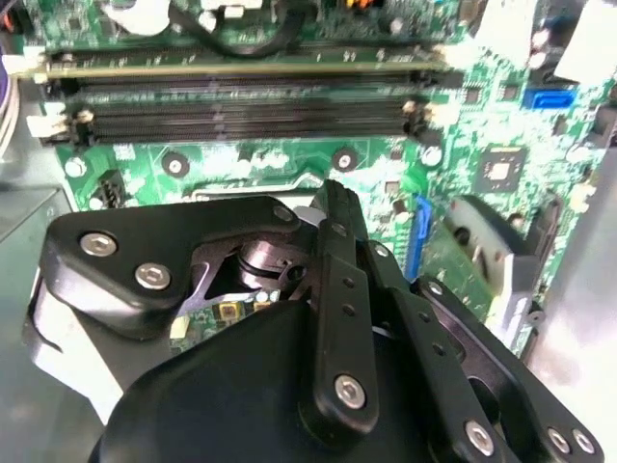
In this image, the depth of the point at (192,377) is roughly 6 centimetres.
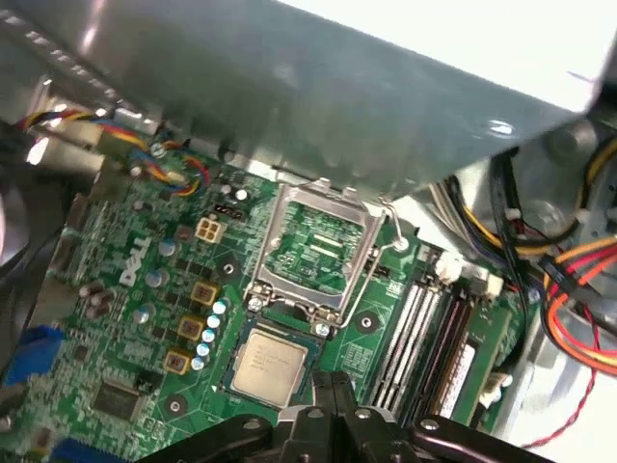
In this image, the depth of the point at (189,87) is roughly 12 centimetres.
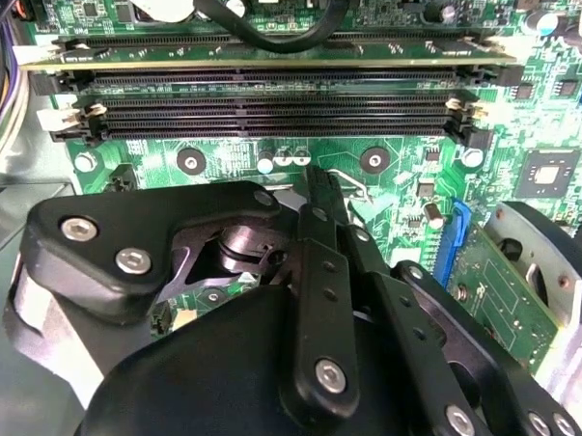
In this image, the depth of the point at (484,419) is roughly 9 centimetres.
